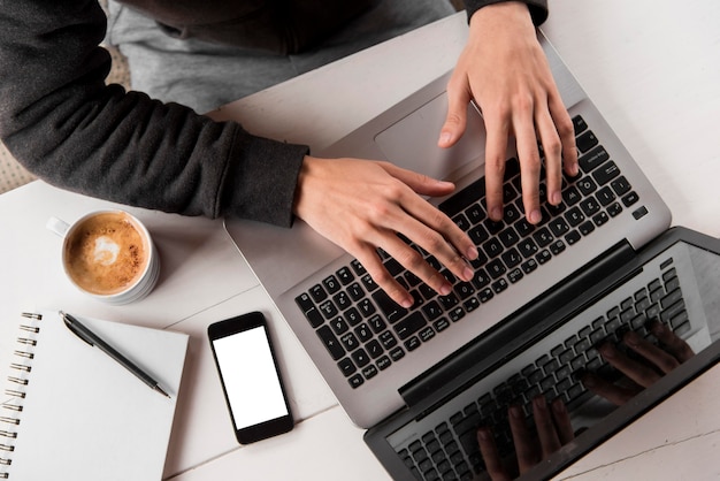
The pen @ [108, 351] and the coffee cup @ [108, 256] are 94 mm apart.
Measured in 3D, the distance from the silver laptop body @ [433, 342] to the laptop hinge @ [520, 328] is 86 mm.
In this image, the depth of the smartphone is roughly 1028 mm.
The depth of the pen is 1014 mm.
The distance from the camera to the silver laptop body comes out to 990 mm.
